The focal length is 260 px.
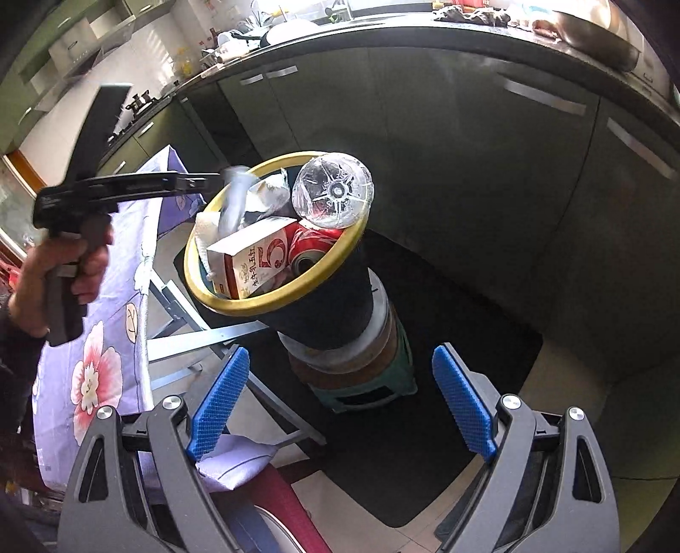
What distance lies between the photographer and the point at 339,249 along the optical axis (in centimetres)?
22.0

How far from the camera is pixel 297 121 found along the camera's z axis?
704 mm

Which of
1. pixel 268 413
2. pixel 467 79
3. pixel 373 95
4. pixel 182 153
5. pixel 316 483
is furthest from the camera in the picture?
pixel 182 153

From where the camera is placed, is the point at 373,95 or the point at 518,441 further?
the point at 373,95

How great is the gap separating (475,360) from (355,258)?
647 millimetres

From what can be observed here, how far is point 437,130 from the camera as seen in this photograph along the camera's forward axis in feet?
1.36

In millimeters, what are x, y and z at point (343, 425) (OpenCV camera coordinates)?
(18, 449, 725)

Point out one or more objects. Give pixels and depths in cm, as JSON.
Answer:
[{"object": "packet", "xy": [234, 200], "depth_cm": 26.6}]

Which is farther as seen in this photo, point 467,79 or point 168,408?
point 467,79

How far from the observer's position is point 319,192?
0.20 metres

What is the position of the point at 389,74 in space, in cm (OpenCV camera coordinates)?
(9.6, -38.4, 37.0)

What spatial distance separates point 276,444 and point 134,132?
1.98 meters

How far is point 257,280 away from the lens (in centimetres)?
24.8

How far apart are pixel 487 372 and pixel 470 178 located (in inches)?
22.53

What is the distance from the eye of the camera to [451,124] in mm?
380

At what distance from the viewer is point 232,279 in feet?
0.74

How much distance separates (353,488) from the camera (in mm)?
610

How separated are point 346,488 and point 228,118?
156.6cm
